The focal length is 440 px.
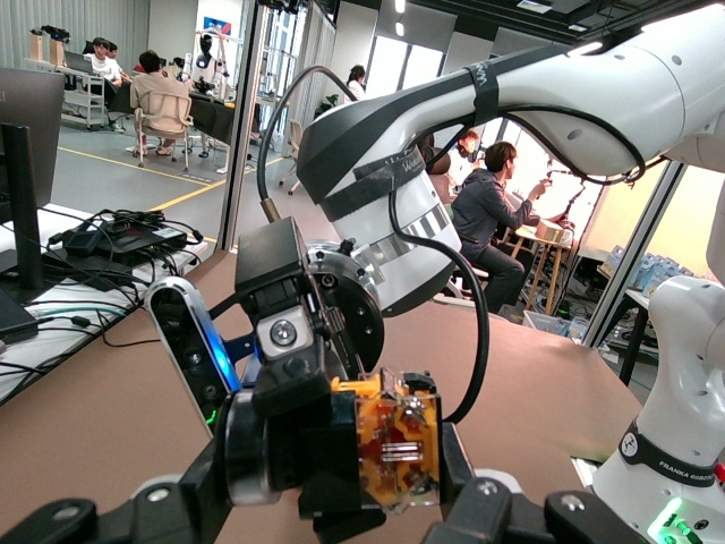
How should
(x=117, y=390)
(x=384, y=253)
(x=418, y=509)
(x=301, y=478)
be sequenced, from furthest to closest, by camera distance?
(x=117, y=390) > (x=418, y=509) > (x=384, y=253) > (x=301, y=478)

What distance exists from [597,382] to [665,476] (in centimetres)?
53.8

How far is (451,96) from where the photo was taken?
0.379 metres

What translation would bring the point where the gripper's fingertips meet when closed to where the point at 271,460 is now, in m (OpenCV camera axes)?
(-0.017, -0.009, -0.038)

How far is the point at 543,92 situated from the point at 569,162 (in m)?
0.076

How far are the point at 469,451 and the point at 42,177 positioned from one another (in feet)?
3.707

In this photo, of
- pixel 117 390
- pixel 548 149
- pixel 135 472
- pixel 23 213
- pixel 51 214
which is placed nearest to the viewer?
pixel 548 149

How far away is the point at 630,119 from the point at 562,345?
1.111 meters

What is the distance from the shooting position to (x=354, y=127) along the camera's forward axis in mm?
371

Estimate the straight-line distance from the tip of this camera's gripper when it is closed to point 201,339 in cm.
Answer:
7.1

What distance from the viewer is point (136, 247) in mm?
1139

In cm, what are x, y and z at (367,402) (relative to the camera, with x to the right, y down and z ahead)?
(0.0, 3.7, 12.9)

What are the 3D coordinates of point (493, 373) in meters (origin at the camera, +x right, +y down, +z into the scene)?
(0.314, 0.238, 1.082)

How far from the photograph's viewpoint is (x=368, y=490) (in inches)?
4.91

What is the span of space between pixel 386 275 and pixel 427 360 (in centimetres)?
71.8

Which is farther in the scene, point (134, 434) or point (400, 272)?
point (134, 434)

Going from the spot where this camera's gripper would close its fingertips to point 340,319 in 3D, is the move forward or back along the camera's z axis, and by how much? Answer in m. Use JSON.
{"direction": "forward", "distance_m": 0.105}

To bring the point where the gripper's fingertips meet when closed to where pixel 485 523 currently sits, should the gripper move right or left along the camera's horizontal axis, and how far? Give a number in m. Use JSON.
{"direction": "right", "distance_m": 0.036}

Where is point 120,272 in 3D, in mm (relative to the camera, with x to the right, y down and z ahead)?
(-594, -11, 1055)

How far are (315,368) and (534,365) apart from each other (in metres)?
1.159

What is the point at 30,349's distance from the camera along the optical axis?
30.01 inches

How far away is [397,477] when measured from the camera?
0.409 feet

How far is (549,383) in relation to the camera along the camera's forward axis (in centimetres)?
110.3

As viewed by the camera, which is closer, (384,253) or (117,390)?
(384,253)

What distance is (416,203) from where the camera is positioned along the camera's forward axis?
0.392 m

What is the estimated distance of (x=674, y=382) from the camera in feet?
2.161

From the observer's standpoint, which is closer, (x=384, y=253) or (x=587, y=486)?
(x=384, y=253)
